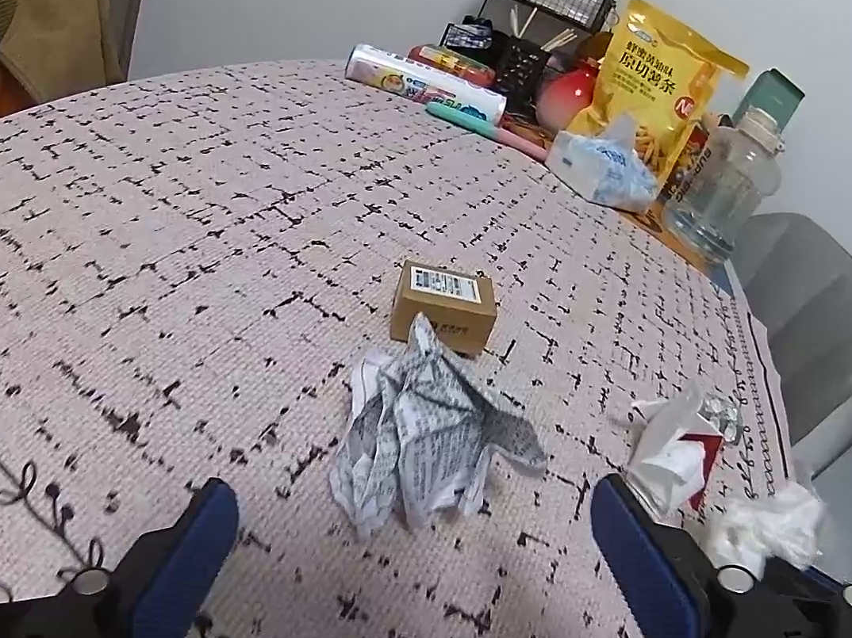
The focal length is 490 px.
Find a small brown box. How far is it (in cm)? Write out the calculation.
Position in the image: (458, 305)
Opposite edges: (395, 297), (495, 320)
Size in pixels = √((495 − 395)² + (320 − 297)²) = 103 px
Actual size ≈ 4.8 cm
Depth = focal length × actual size ÷ size in pixels = 490 × 4.8 ÷ 103 = 22.8 cm
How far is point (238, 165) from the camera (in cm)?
30.2
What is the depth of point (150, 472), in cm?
14.4
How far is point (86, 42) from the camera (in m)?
0.416
